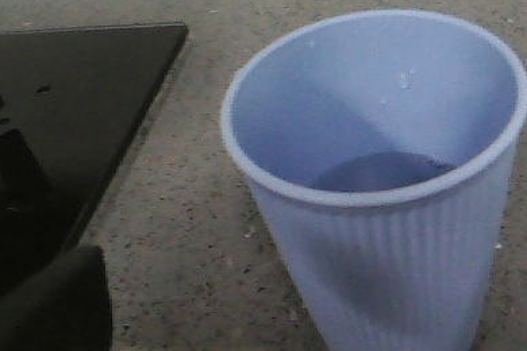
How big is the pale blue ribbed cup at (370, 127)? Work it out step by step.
Real size: about 10.6 cm
Opposite edges: (323, 335), (397, 11)
Size in pixels = sqrt((397 - 323)^2 + (335 - 11)^2) = 332 px
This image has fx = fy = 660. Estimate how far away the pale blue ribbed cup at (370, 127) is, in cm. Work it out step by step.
Depth = focal length * real size / size in pixels = 660 * 10.6 / 332 = 21.1 cm
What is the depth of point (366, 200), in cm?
15.0
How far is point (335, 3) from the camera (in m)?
0.430
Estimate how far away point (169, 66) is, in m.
0.393
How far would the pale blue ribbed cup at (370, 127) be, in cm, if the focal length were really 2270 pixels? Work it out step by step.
Depth = focal length * real size / size in pixels = 2270 * 10.6 / 332 = 72.5 cm
